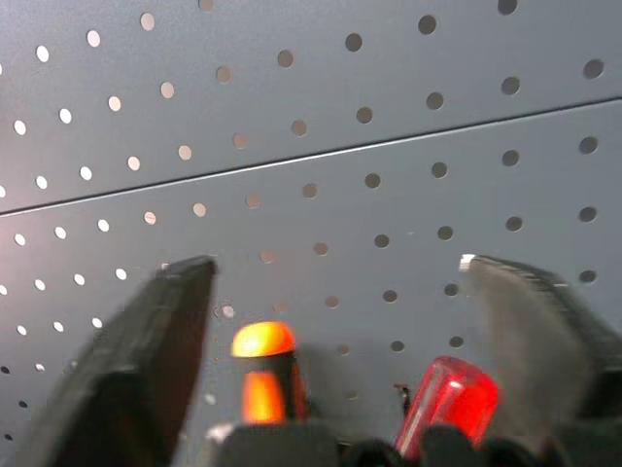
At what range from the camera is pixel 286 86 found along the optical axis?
0.479 ft

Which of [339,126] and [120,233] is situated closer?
[339,126]

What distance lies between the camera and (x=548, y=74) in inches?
5.08

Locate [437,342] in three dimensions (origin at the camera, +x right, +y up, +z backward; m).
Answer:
(0.056, -0.047, -0.168)

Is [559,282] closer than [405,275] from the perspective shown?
Yes

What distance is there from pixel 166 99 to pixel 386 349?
0.143 m

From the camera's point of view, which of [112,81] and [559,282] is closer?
[559,282]

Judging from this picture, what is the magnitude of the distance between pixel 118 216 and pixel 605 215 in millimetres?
202

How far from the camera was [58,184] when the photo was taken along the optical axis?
178 mm

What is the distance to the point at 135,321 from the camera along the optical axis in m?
0.070

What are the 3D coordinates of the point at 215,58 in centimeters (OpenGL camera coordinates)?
(-3.7, 6.8, -14.7)

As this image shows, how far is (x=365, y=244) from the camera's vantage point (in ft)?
0.519

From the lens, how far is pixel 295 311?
0.574 ft

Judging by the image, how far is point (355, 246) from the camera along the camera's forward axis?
0.159 metres

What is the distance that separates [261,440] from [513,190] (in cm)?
13.1

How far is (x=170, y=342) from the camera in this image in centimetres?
7.1

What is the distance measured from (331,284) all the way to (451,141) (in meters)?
0.075
